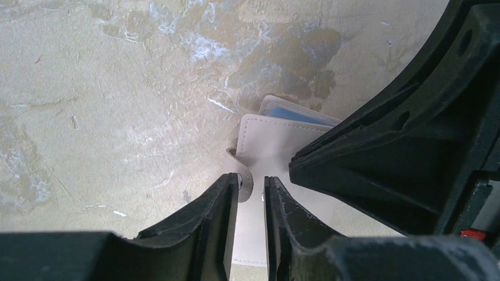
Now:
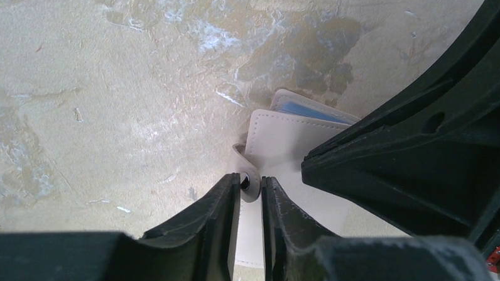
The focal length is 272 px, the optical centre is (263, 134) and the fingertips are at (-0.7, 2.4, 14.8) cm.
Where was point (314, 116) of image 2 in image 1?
[300, 120]
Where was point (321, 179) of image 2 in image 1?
[307, 178]
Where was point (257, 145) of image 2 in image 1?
[247, 148]
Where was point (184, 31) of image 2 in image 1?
[176, 42]
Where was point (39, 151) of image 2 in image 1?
[37, 159]
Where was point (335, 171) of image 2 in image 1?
[319, 170]
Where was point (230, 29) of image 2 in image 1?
[219, 40]
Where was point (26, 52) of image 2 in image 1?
[25, 64]
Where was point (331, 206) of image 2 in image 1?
[319, 204]
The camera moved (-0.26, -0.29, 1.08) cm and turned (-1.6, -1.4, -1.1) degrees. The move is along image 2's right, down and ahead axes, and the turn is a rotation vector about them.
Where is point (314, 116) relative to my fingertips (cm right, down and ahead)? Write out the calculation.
Match in image 1: (300, 120)
Lens distortion: small
Corrected for the turn = (300, 120) rotated by (1.6, 1.4, 1.1) degrees = (307, 113)
Shift in x = 307 − 314 = -7 px, too small to triangulate
Estimated depth ≈ 17.0 cm
Right of the camera = (x − centre x) × depth ÷ focal length = (314 − 263) × 17.0 ÷ 272 = 3.2 cm
Down from the camera = (y − centre y) × depth ÷ focal length = (116 − 134) × 17.0 ÷ 272 = -1.1 cm
From the fingertips = (right, down, depth) − fingertips = (3.2, -1.1, 17.0) − (-0.7, 2.4, 14.8) = (3.9, -3.5, 2.2) cm
Between the fingers? no
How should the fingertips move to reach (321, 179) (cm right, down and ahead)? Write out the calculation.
Match in image 1: (307, 178)
Lens distortion: small
Corrected for the turn = (307, 178) rotated by (1.6, 1.4, 1.1) degrees = (313, 171)
Shift in x = 313 − 321 = -8 px, too small to triangulate
Estimated depth ≈ 14.5 cm
Right of the camera = (x − centre x) × depth ÷ focal length = (321 − 263) × 14.5 ÷ 272 = 3.1 cm
Down from the camera = (y − centre y) × depth ÷ focal length = (179 − 134) × 14.5 ÷ 272 = 2.4 cm
From the fingertips = (right, down, depth) − fingertips = (3.1, 2.4, 14.5) − (-0.7, 2.4, 14.8) = (3.8, 0.0, -0.3) cm
Between the fingers? maybe
